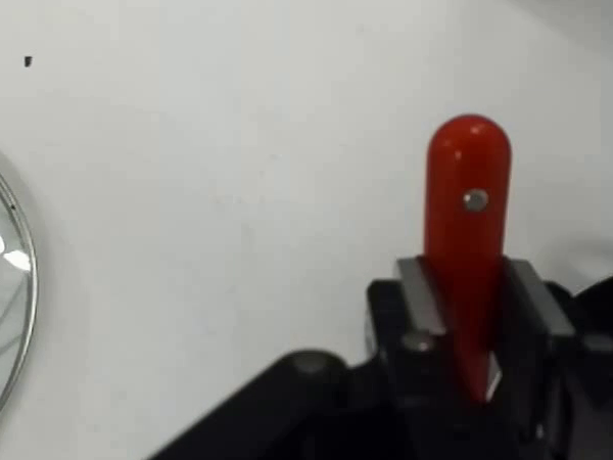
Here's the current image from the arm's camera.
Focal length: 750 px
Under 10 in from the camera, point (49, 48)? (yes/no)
No
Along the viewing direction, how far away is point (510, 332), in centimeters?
Roughly 14.8 cm
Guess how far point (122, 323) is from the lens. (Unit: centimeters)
Roughly 40.7 cm
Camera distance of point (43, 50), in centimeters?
Roughly 45.5 cm
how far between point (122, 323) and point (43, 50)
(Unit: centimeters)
Roughly 17.6 cm
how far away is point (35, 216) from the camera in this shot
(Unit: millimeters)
Roughly 422 mm
